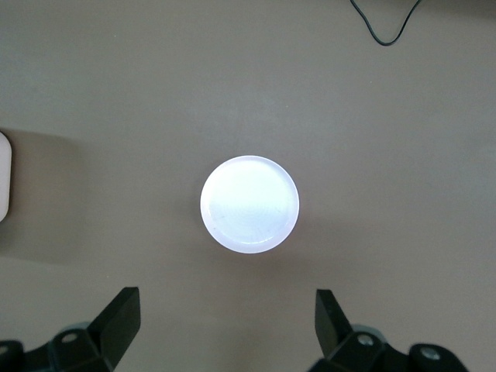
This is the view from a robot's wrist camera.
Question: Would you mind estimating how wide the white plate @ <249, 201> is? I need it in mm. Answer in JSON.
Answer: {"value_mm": 186}

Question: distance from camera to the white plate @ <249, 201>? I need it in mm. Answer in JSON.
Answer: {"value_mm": 577}

